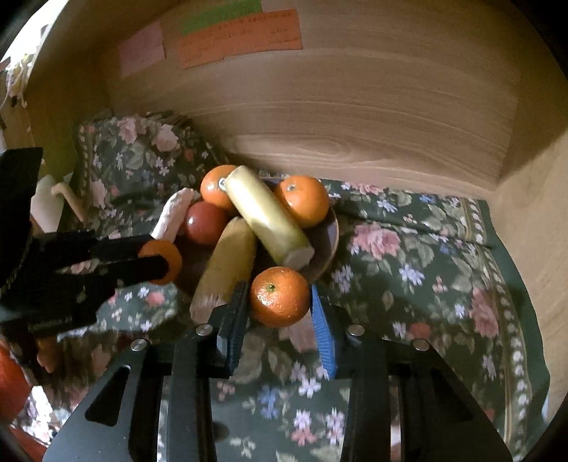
1. Work out how far the floral cloth seen at (x=426, y=270) is from the camera's viewpoint. [centimetres] Digits only.
19.0
2. Could you tell me how far apart the floral cloth seen at (x=426, y=270) and point (x=118, y=229) really are in centimetres? Digits only.
42.3
3. Point (x=234, y=342) or point (x=158, y=218), farther from camera?
point (x=158, y=218)
4. What's the z-distance of point (x=397, y=309) from the camera in centimetres? Digits only.
17.0
5. What's the z-distance of point (x=225, y=403) from the camera in centimetres? Digits only.
12.6
6. Let me know the depth of point (x=121, y=207). [centimetres] Digits only.
31.2
7. which one is more distant point (x=414, y=261) or point (x=118, y=229)
point (x=118, y=229)
